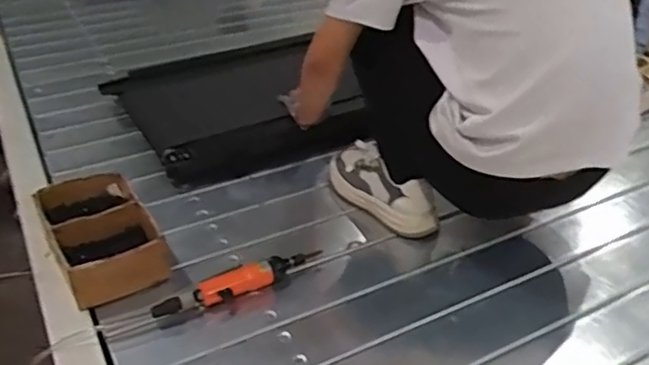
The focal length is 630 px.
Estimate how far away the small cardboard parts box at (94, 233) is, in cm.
105.5
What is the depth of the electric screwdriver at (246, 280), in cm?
98.7
